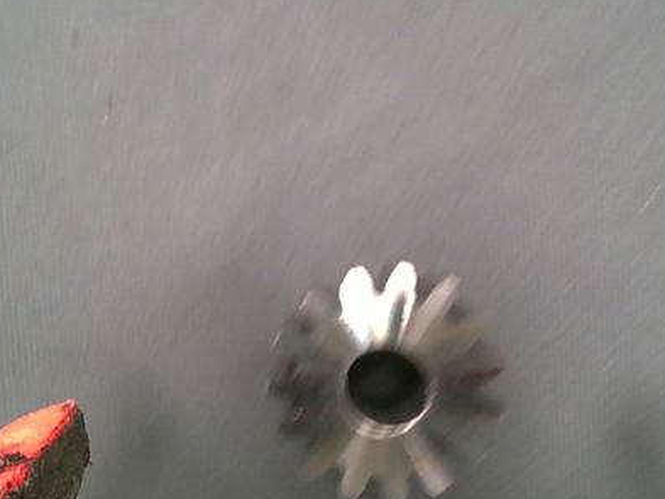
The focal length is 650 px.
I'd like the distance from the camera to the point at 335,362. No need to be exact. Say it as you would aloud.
One hundred sixteen millimetres
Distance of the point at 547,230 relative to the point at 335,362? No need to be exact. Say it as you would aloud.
Fifty-five millimetres
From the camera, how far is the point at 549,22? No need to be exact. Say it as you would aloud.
One hundred thirty-three millimetres
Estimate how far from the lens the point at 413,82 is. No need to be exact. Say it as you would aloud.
One hundred thirty-five millimetres
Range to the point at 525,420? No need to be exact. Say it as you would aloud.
One hundred thirty-nine millimetres
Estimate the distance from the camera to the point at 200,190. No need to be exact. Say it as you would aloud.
One hundred thirty-seven millimetres
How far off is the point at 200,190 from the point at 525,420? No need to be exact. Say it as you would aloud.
Eighty-five millimetres
